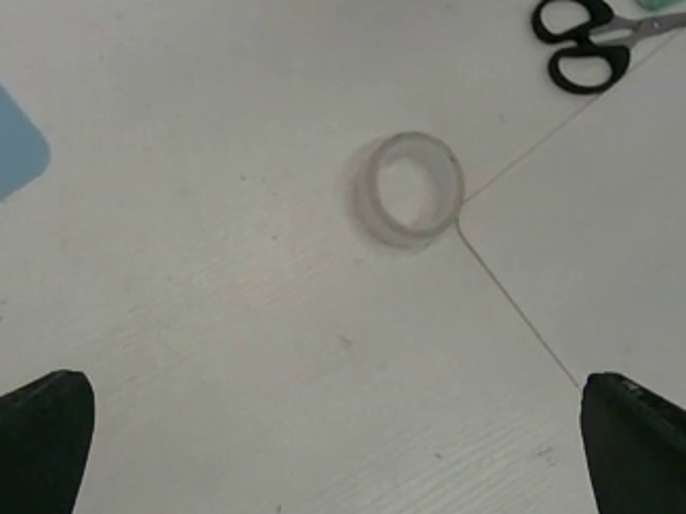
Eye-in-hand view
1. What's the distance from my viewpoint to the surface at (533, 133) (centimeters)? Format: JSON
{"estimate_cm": 42.3}
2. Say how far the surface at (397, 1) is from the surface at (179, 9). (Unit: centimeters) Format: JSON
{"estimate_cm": 10.9}
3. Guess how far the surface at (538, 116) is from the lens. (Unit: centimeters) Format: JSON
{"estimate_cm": 42.7}
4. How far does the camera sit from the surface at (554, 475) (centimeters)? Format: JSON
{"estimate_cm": 37.9}
